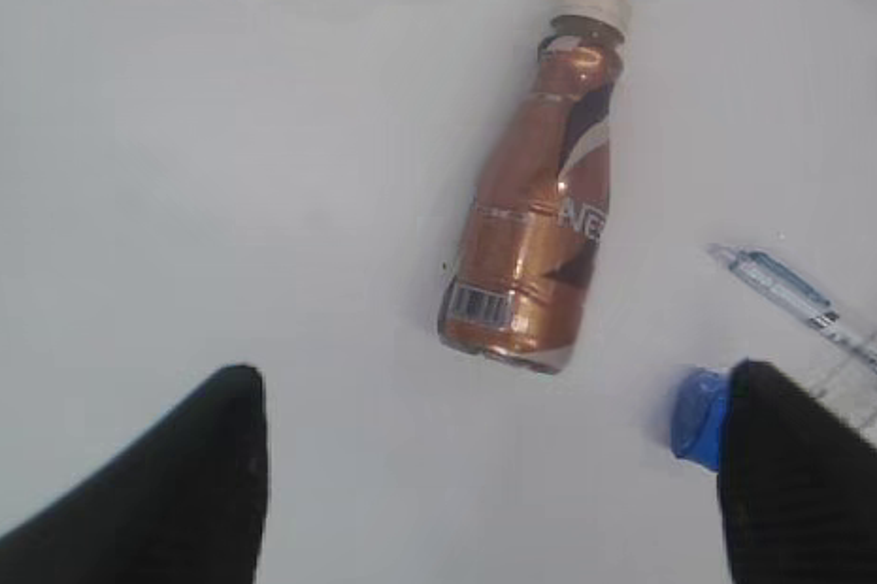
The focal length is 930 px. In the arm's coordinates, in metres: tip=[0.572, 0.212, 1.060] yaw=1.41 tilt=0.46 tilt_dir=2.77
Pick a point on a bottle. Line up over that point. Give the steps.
Bottle: at (538, 215)
Where the gripper would land: (415, 312)
Offset right in the image ≈ 0.045 m
Offset up in the image ≈ 0.041 m
Image right, in the arm's axes = (cos(yaw), sin(yaw)) = (cos(1.41), sin(1.41)) = (0.160, 0.987)
Image up, in the arm's axes = (-sin(yaw), cos(yaw)) = (-0.987, 0.160)
Move = offset right × image right + offset up × image up = 0.045 × (0.160, 0.987) + 0.041 × (-0.987, 0.160) = (-0.033, 0.051) m
Target = tip + move = (0.572, 0.212) + (-0.033, 0.051) = (0.539, 0.263) m
Distance to move = √((-0.033)² + 0.051²) = 0.061 m
Lined up to begin with (within 0.02 m)? 0.061 ≥ 0.02, so no
